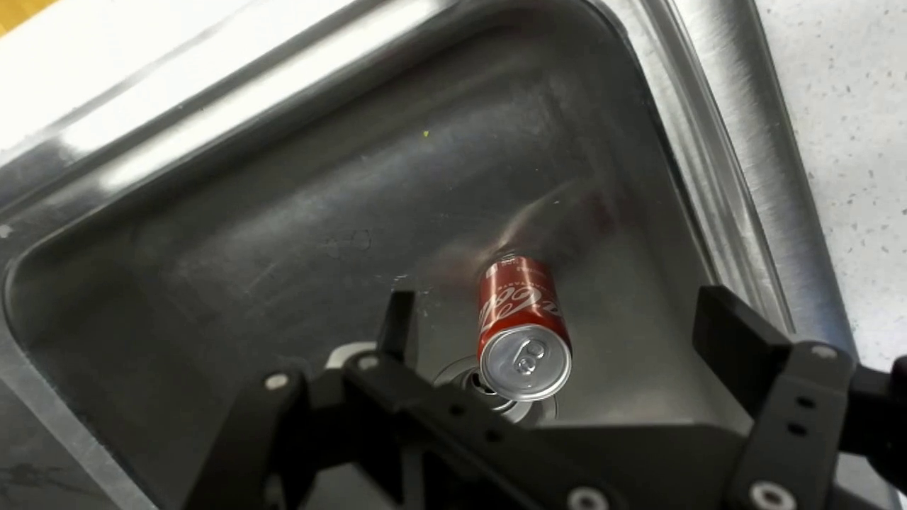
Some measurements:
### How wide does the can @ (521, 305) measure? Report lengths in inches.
2.1 in.

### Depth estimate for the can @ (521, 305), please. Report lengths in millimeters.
319 mm.

